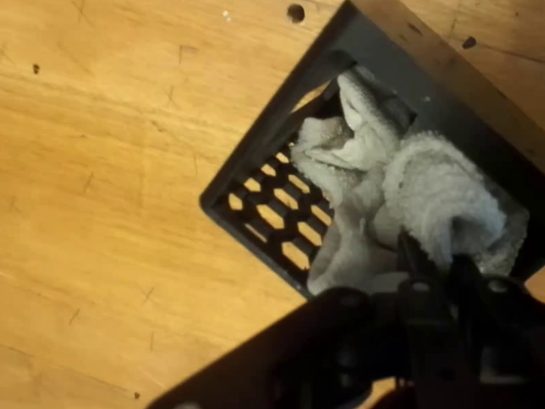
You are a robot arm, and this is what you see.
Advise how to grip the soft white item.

Pinch a raised fold and lift.

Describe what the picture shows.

A dark gripper reaches over a black container with a hole-patterned side, which holds bunched-up white fabric and sits on a worn wooden surface.

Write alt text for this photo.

Crumpled white cloth in a black container with honeycomb-shaped holes on a scratched wooden surface.

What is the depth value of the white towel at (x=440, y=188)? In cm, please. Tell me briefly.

14.7 centimetres.

